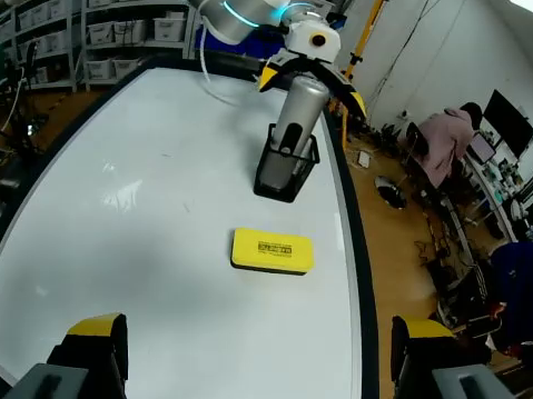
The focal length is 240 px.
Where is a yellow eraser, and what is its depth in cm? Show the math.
Location: (257, 250)
Endpoints: (233, 246), (312, 257)
Apparent span = sqrt((312 - 233)^2 + (257 - 246)^2) = 80 px
Actual span: about 10.8 cm
Distance from the camera = focal length * actual span / apparent span = 240 * 10.8 / 80 = 32.4 cm
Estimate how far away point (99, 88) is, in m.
1.783
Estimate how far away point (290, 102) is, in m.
0.293
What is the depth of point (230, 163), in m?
0.418
